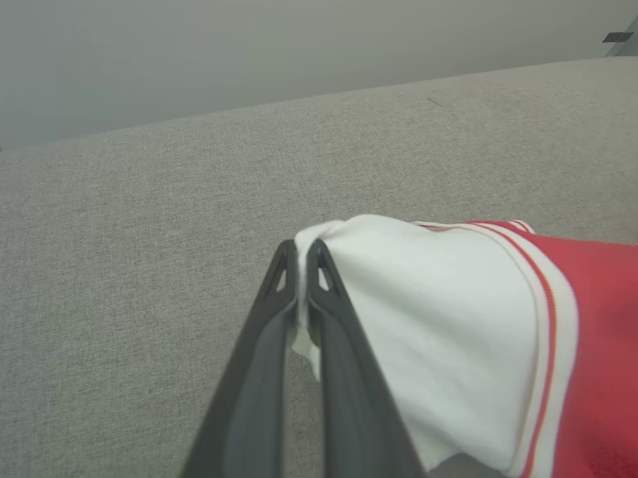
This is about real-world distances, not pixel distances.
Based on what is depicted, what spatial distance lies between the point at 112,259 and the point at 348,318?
7.78 inches

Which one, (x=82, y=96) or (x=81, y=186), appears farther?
(x=82, y=96)

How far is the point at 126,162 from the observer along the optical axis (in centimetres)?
26.1

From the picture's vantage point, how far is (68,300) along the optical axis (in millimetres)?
191

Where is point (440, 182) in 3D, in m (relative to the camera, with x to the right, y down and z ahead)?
(0.096, -0.045, 0.267)

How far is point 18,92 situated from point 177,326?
0.508 meters

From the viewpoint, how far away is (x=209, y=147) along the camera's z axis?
0.903 feet

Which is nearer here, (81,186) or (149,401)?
(149,401)

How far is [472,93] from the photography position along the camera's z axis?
13.97 inches

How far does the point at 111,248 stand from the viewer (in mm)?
213

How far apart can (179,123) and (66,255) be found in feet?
0.528

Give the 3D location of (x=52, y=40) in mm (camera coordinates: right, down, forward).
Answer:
(-353, -264, 379)

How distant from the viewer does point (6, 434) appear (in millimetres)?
153

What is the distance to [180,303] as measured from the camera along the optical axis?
19.7cm

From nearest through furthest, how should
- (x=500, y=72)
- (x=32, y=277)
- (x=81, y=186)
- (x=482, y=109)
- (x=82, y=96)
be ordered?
1. (x=32, y=277)
2. (x=81, y=186)
3. (x=482, y=109)
4. (x=500, y=72)
5. (x=82, y=96)

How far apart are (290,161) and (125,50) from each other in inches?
13.82

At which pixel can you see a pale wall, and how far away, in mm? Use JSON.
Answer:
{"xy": [197, 54], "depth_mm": 451}

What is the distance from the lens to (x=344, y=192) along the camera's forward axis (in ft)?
0.828
